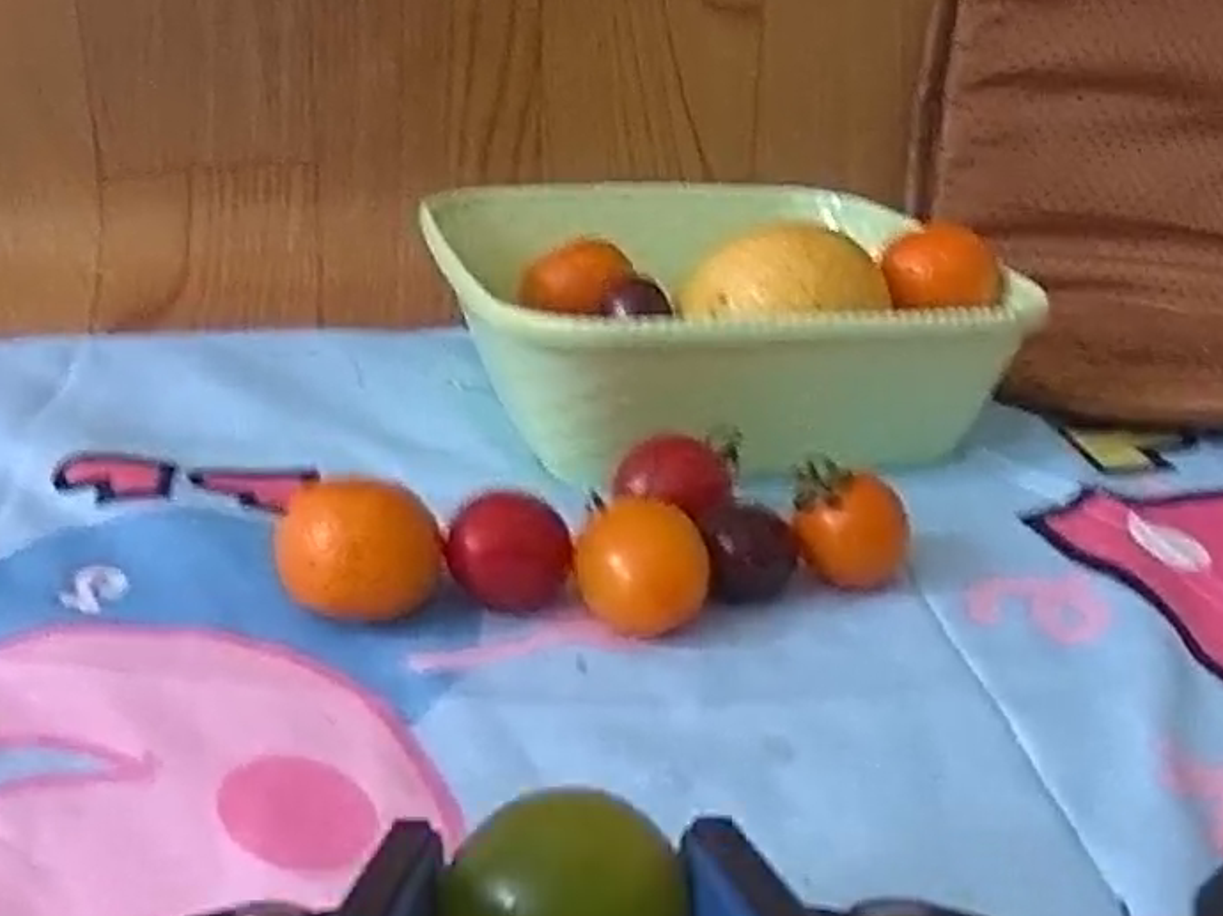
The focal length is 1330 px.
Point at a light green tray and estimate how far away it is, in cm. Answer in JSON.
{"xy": [887, 387], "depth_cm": 36.6}
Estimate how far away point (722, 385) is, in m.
0.351
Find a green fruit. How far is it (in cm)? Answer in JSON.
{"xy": [562, 906], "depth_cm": 13.5}
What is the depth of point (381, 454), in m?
0.388
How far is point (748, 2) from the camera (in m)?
0.499
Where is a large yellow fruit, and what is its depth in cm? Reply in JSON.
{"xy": [789, 266], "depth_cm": 36.8}
